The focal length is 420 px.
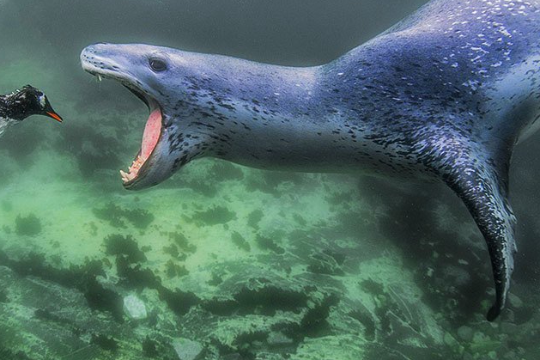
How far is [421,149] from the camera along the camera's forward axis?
10.1ft

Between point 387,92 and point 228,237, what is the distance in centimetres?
281

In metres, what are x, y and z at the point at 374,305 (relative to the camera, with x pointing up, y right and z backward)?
(-1.26, 1.04, -4.47)

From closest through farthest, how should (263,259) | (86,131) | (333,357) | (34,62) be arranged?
(333,357) < (263,259) < (86,131) < (34,62)

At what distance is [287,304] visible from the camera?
4.30m

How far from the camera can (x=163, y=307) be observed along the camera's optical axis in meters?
4.22

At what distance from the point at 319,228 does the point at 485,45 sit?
3.04 meters

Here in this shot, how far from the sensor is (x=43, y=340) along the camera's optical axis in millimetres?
3801

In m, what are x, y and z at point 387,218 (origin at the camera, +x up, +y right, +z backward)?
(-0.53, 1.62, -6.10)

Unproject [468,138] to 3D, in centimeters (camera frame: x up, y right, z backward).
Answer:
(30, 140, -314)

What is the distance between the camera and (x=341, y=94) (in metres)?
3.14

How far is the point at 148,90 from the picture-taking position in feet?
8.95

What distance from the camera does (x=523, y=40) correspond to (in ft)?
11.1

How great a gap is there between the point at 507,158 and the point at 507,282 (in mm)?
990

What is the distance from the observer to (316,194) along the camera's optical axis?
641 centimetres

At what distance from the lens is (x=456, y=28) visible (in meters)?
3.36

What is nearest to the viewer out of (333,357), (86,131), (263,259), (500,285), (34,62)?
(500,285)

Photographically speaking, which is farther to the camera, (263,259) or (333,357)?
(263,259)

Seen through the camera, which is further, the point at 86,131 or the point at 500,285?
the point at 86,131

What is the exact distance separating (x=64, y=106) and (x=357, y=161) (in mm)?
7293

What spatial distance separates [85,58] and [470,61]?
2.71 m

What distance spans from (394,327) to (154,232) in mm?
2891
